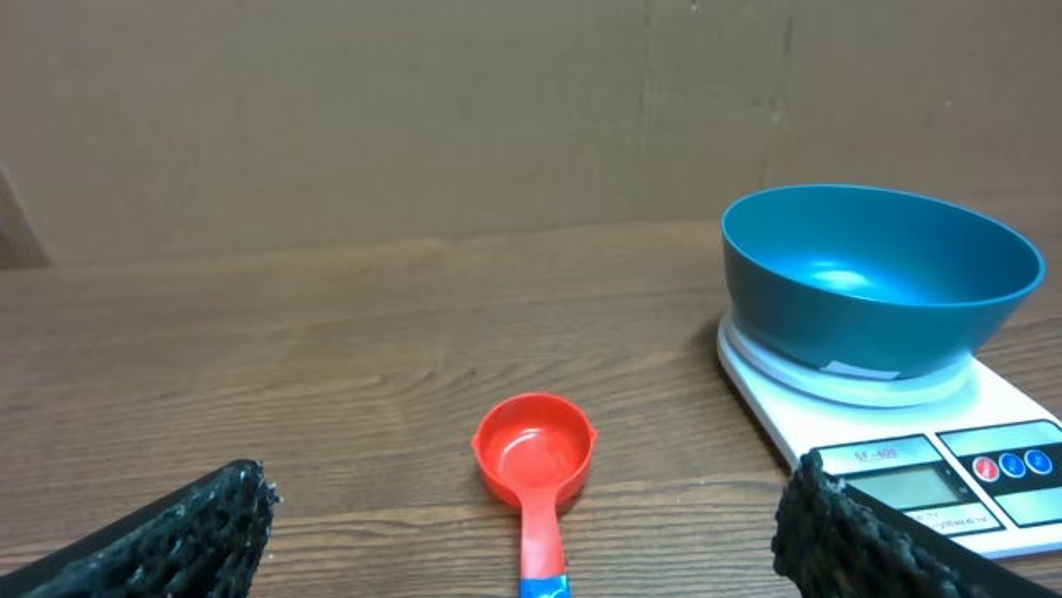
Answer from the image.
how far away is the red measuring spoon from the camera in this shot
12.4 inches

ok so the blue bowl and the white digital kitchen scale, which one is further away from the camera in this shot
The blue bowl

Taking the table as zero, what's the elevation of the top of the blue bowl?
4.0 inches

